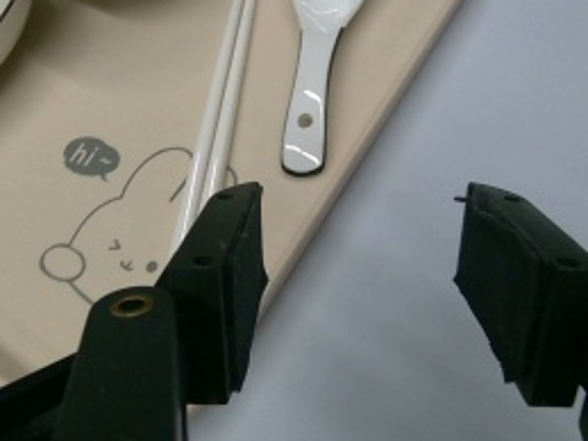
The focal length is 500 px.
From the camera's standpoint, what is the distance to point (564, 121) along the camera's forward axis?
0.177m

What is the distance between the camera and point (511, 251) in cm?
8.0

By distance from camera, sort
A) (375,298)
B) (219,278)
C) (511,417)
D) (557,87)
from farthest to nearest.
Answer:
(557,87) > (375,298) > (511,417) > (219,278)

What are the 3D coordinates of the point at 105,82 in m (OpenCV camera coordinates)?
(-0.092, -0.068, 0.244)

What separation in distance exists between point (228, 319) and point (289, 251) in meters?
0.096

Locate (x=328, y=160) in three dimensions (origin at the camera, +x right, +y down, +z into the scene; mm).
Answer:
(14, -23, 191)

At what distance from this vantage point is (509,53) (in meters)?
0.197

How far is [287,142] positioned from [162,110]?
0.070m

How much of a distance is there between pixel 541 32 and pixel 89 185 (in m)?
0.202

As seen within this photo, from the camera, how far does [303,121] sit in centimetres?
19.3

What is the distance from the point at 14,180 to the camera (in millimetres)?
227

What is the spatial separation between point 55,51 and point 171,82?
81mm

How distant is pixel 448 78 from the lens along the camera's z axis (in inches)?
7.81

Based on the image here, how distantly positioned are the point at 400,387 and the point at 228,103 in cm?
13.3

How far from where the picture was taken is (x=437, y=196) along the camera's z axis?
175 millimetres

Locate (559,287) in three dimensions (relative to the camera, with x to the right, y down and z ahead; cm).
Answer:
(3.8, 1.0, 6.9)

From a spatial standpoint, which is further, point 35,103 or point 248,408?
point 35,103

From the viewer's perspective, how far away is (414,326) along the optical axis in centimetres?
15.6

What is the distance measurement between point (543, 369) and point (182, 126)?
18.0 cm

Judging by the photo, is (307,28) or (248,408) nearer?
(248,408)

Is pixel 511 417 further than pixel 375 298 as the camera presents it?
No

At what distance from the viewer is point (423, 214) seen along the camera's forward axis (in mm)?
173

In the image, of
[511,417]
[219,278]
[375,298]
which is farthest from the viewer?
[375,298]
